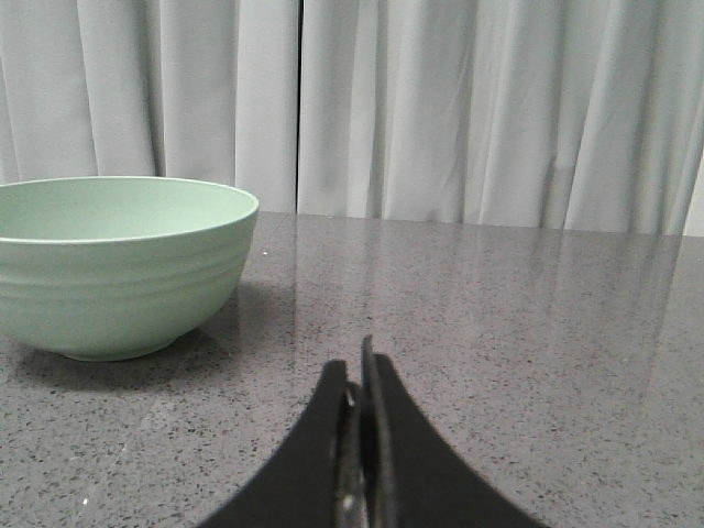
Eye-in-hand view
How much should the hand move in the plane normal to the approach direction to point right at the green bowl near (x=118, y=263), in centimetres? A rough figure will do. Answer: 12 to the left, 3 down
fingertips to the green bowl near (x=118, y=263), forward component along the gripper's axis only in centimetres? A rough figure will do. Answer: 16
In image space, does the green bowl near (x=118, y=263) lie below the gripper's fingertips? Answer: no
